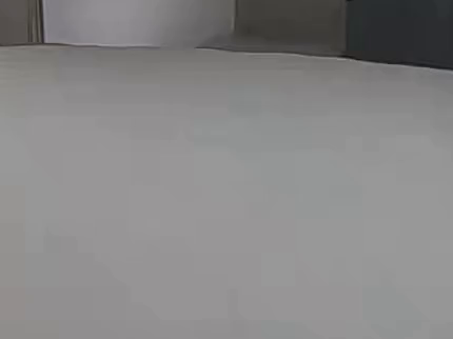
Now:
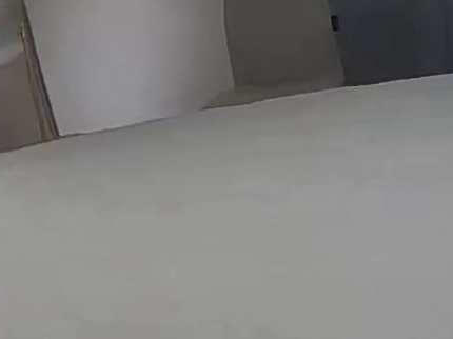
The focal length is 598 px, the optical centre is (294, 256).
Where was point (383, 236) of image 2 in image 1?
[378, 222]
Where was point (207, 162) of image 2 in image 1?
[200, 103]
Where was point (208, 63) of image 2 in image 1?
[211, 3]
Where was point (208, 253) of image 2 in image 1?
[192, 198]
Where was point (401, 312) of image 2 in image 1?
[391, 306]
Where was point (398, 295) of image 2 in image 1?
[389, 287]
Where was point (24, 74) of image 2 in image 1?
out of view
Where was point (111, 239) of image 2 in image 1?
[90, 161]
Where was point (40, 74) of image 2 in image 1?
out of view
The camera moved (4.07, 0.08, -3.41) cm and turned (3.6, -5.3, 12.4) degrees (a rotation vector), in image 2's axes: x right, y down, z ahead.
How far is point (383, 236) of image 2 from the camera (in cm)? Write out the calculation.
Match in image 1: (378, 222)
Lens distortion: small
Corrected for the turn = (378, 222) rotated by (-3.6, 5.3, -12.4) degrees = (429, 236)
Shift in x = 429 - 383 = 46 px
Pixels from centre = 429 - 294 = 135 px
Depth = (focal length * move right - pixels from centre * move ahead) / shift = (598 * 4.07 - 135 * (-3.41)) / 46 = (2433.86 - (-460.35)) / 46 = 2894.21 / 46 = 62.9 cm
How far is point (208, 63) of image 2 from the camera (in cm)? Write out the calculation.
Match in image 1: (211, 3)
Lens distortion: too large to triangulate
Depth by eye ~ 288.1 cm
